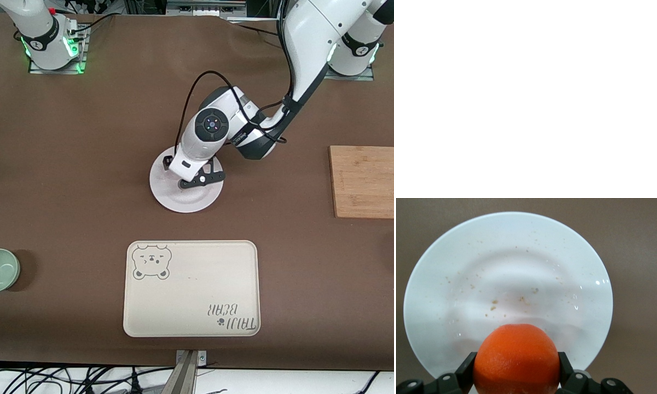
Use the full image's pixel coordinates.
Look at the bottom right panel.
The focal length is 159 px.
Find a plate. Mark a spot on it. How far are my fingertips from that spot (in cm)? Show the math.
Where the fingertips would meet: pixel (517, 357), depth ≈ 16.4 cm
Plate: pixel (518, 271), depth ≈ 18.0 cm
Ahead = object depth - fingertip depth = 18.0 - 16.4 = 1.6 cm
Right of the fingertips ≈ 0.0 cm
Down from the fingertips ≈ -9.2 cm
Straight-line distance = √(ahead² + right² + down²) = √(1.6² + 0.0² + (-9.2)²) = 9.3 cm
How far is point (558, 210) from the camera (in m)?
0.176
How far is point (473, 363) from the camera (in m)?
0.137
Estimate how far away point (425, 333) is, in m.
0.172
